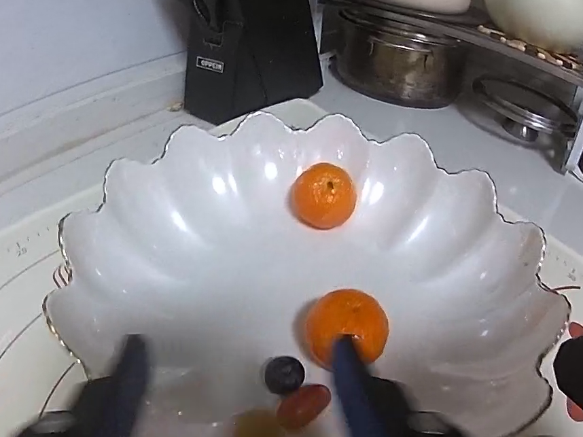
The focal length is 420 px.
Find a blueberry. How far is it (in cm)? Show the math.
Location: (284, 375)
Opposite edges: (263, 376), (304, 376)
Size in pixels = 304 − 263 = 41 px
Real size ≈ 2.2 cm
Distance = focal length × real size / size in pixels = 420 × 2.2 / 41 = 22.5 cm
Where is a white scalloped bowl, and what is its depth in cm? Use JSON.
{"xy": [204, 183], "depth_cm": 30.8}
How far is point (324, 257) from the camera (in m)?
0.295
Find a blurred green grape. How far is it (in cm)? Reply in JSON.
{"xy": [255, 435], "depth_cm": 19.0}
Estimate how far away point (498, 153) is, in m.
0.438
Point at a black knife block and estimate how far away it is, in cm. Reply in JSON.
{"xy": [249, 17], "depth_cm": 37.8}
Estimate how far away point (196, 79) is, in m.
0.453
